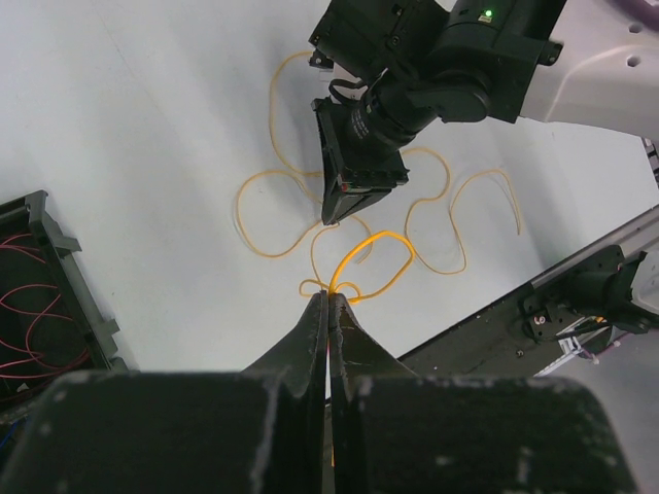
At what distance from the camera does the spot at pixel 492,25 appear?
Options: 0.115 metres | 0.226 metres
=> 0.226 metres
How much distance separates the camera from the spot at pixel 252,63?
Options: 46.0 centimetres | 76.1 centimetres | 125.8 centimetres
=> 46.0 centimetres
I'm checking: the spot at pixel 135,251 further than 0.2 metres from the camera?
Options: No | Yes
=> Yes
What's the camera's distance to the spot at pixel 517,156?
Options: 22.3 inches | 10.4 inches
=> 22.3 inches
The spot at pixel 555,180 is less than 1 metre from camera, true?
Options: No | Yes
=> Yes
